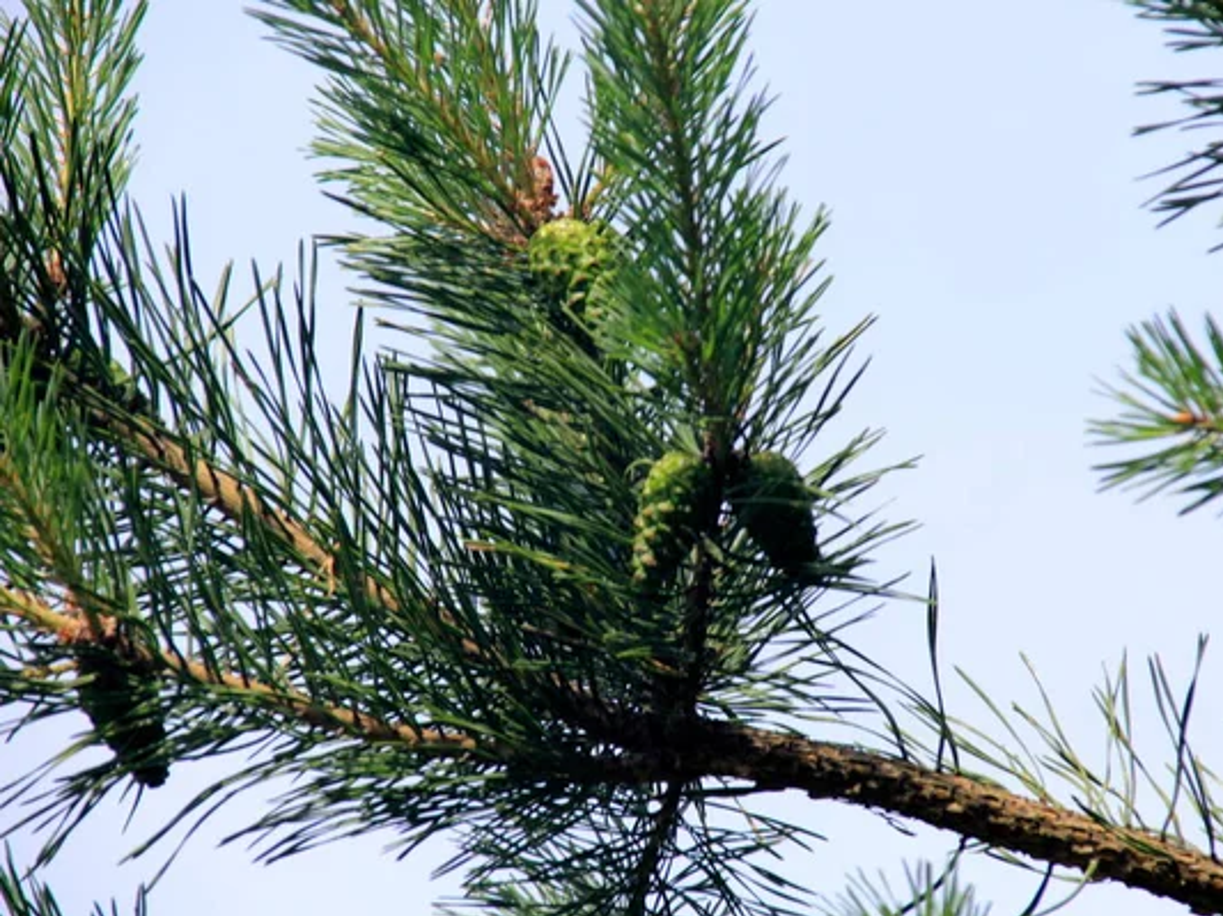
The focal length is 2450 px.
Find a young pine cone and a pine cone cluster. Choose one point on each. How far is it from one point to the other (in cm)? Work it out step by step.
Young pine cone: at (125, 715), depth ≈ 64.9 cm
Pine cone cluster: at (749, 501), depth ≈ 64.5 cm
Difference in the image plane ≈ 17.5 cm
Depth difference = 64.9 - 64.5 = 0.4 cm
Distance = √(difference in the image plane² + depth difference²) = √(17.5² + 0.4²) = 17.5 cm
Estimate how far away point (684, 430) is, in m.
0.65
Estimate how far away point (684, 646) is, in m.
0.69
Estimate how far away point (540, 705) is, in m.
0.69
